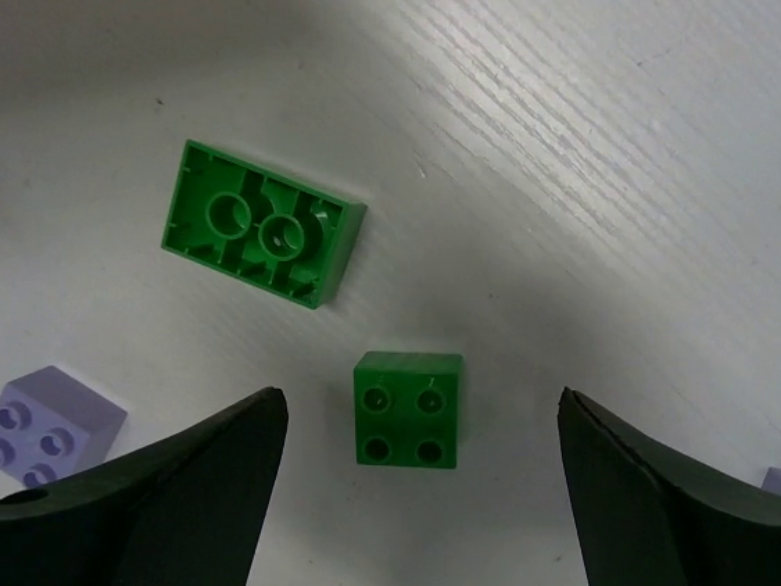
<question>Which way would a fan aimed from the longer green brick at <262, 238> at the small green brick at <407, 410> push the air, left or right as seen by the camera?</question>
<answer>right</answer>
<question>To crop this photo so the small green brick at <407, 410> stays in but the longer green brick at <262, 238> is cut off, which side should I trim from, right or left?</question>
<answer>left</answer>
